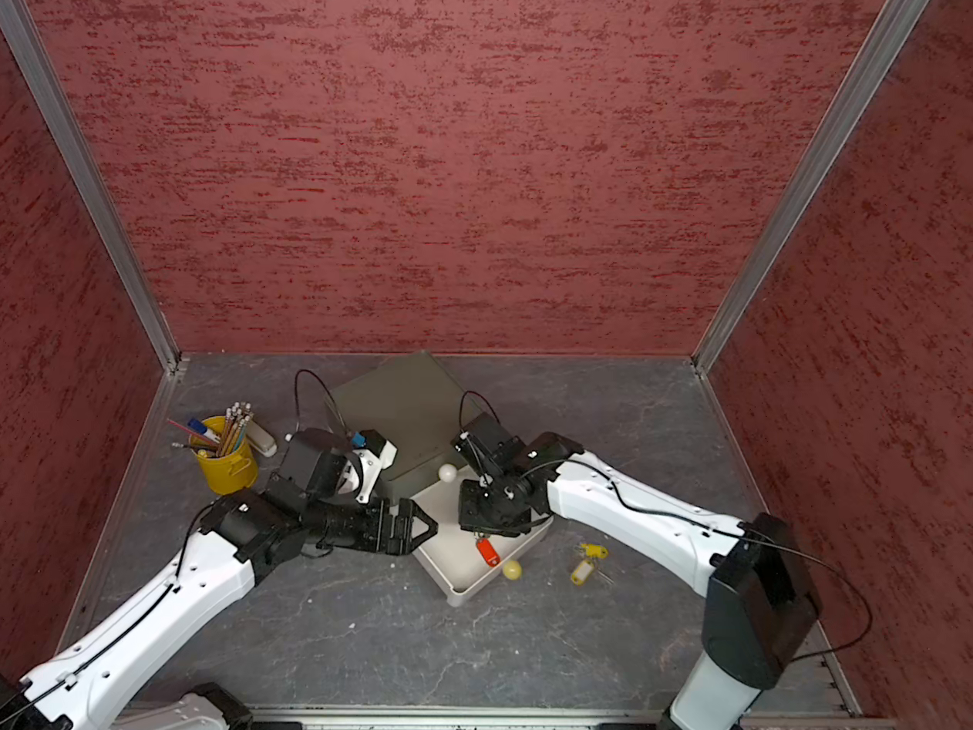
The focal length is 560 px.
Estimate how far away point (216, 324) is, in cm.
120.9
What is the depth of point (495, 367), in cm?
122.7
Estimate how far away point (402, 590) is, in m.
0.904
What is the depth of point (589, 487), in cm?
56.8
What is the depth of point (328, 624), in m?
0.868
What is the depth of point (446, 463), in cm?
83.7
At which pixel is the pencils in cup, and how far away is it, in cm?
(222, 443), 93.7 cm
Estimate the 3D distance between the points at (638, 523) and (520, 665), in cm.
41.9
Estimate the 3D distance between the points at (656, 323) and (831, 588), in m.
0.582
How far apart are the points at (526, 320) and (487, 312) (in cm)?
9.0
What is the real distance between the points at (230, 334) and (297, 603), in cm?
62.3
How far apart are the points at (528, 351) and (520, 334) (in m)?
0.055
